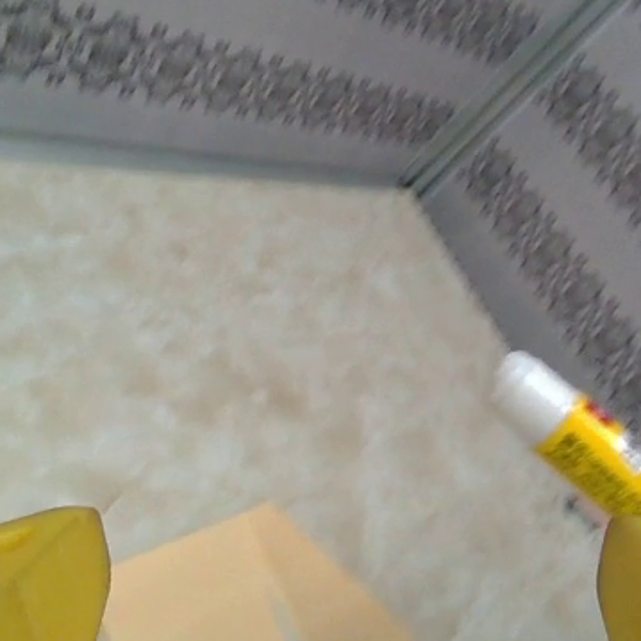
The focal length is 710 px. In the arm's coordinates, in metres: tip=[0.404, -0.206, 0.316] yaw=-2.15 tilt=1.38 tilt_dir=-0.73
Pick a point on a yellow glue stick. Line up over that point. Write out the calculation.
Yellow glue stick: pixel (568, 429)
Going straight down, the gripper lands: below the image
Offset right in the image ≈ 0.106 m
Offset up in the image ≈ 0.091 m
Image right, in the arm's axes = (cos(yaw), sin(yaw)) = (cos(-2.15), sin(-2.15)) = (-0.547, -0.837)
Image up, in the arm's axes = (-sin(yaw), cos(yaw)) = (0.837, -0.547)
Move = offset right · image right + offset up · image up = 0.106 · (-0.547, -0.837) + 0.091 · (0.837, -0.547) = (0.018, -0.138) m
Goal = tip + move = (0.404, -0.206) + (0.018, -0.138) = (0.422, -0.344) m
Distance to move = √(0.018² + (-0.138)²) = 0.139 m
Lined up to begin with (within 0.02 m)? 0.139 ≥ 0.02, so no
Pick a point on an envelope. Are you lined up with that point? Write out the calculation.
Envelope: pixel (236, 616)
Going straight down, the gripper lands: below the image
Offset right in the image ≈ 0.136 m
Offset up in the image ≈ 0.136 m
Image right, in the arm's axes = (cos(yaw), sin(yaw)) = (cos(-2.15), sin(-2.15)) = (-0.547, -0.837)
Image up, in the arm's axes = (-sin(yaw), cos(yaw)) = (0.837, -0.547)
Move = offset right · image right + offset up · image up = 0.136 · (-0.547, -0.837) + 0.136 · (0.837, -0.547) = (0.039, -0.188) m
Goal = tip + move = (0.404, -0.206) + (0.039, -0.188) = (0.443, -0.394) m
Distance to move = √(0.039² + (-0.188)²) = 0.192 m
Lined up (within 0.02 m)? 0.192 ≥ 0.02, so no
